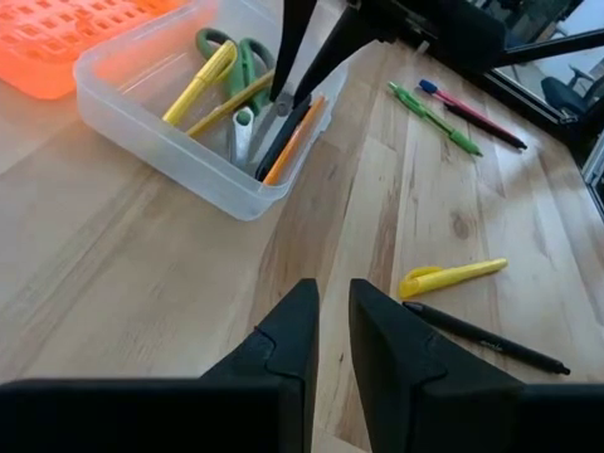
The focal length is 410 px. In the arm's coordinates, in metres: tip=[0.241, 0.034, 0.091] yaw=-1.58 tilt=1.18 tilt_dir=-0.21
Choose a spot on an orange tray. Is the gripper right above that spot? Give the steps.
Orange tray: at (23, 37)
Where the gripper would land: (226, 425)
Error right in the image: about -0.167 m
Error up in the image: about 0.200 m
Image right, in the arm's axes = (cos(yaw), sin(yaw)) = (cos(-1.58), sin(-1.58)) = (-0.009, -1.000)
Image up, in the arm's axes = (-sin(yaw), cos(yaw)) = (1.000, -0.009)
Move = error right * image right + error up * image up = -0.167 * (-0.009, -1.000) + 0.200 * (1.000, -0.009) = (0.202, 0.165) m
New position = tip + move = (0.241, 0.034) + (0.202, 0.165) = (0.443, 0.199) m
Distance to move = sqrt(0.202^2 + 0.165^2) = 0.261 m
Lined up (within 0.02 m)? 0.261 >= 0.02, so no
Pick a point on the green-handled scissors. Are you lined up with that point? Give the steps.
Green-handled scissors: at (210, 38)
Where the gripper would land: (226, 425)
Error right in the image: about -0.064 m
Error up in the image: about 0.291 m
Image right, in the arm's axes = (cos(yaw), sin(yaw)) = (cos(-1.58), sin(-1.58)) = (-0.009, -1.000)
Image up, in the arm's axes = (-sin(yaw), cos(yaw)) = (1.000, -0.009)
Move = error right * image right + error up * image up = -0.064 * (-0.009, -1.000) + 0.291 * (1.000, -0.009) = (0.292, 0.061) m
New position = tip + move = (0.241, 0.034) + (0.292, 0.061) = (0.533, 0.095) m
Distance to move = sqrt(0.292^2 + 0.061^2) = 0.298 m
Lined up (within 0.02 m)? 0.298 >= 0.02, so no
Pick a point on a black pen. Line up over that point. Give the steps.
Black pen: at (542, 364)
Where the gripper would land: (226, 425)
Error right in the image: about 0.227 m
Error up in the image: about 0.075 m
Image right, in the arm's axes = (cos(yaw), sin(yaw)) = (cos(-1.58), sin(-1.58)) = (-0.009, -1.000)
Image up, in the arm's axes = (-sin(yaw), cos(yaw)) = (1.000, -0.009)
Move = error right * image right + error up * image up = 0.227 * (-0.009, -1.000) + 0.075 * (1.000, -0.009) = (0.073, -0.228) m
New position = tip + move = (0.241, 0.034) + (0.073, -0.228) = (0.314, -0.194) m
Distance to move = sqrt(0.073^2 + (-0.228)^2) = 0.239 m
Lined up before moving (within 0.02 m)? 0.239 >= 0.02, so no
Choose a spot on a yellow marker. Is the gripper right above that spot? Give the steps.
Yellow marker: at (428, 278)
Where the gripper would land: (226, 425)
Error right in the image: about 0.128 m
Error up in the image: about 0.114 m
Image right, in the arm's axes = (cos(yaw), sin(yaw)) = (cos(-1.58), sin(-1.58)) = (-0.009, -1.000)
Image up, in the arm's axes = (-sin(yaw), cos(yaw)) = (1.000, -0.009)
Move = error right * image right + error up * image up = 0.128 * (-0.009, -1.000) + 0.114 * (1.000, -0.009) = (0.113, -0.129) m
New position = tip + move = (0.241, 0.034) + (0.113, -0.129) = (0.354, -0.095) m
Distance to move = sqrt(0.113^2 + (-0.129)^2) = 0.171 m
Lined up (within 0.02 m)? 0.171 >= 0.02, so no
